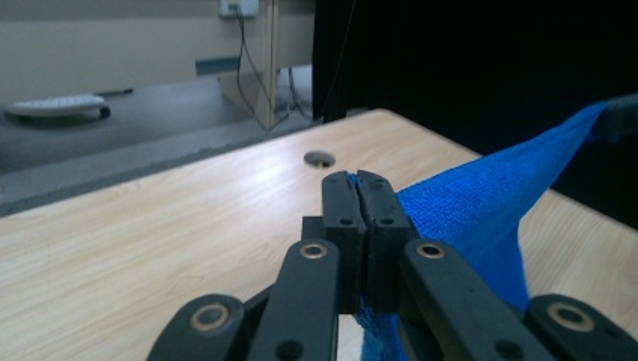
From the camera, how far is the point at column 41, row 35 in millimetres? Just the number. -> 1067
quick q: the point at column 571, row 59 farther from cam than the point at column 91, row 235? -> Yes
Based on this photo, what's the distance between the point at column 422, row 80 and the point at column 5, row 190 in millimetres? Just the number. -> 1694
